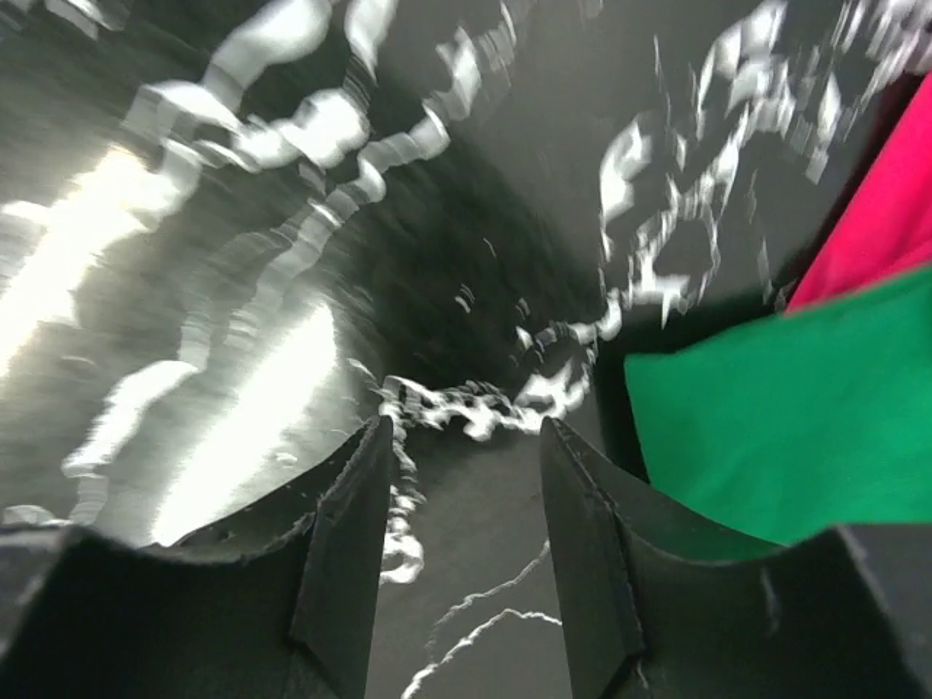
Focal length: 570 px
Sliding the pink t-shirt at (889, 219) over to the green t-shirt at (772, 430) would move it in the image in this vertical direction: down.
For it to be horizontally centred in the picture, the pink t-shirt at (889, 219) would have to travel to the left.
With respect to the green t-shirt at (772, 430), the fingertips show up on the left side of the frame.
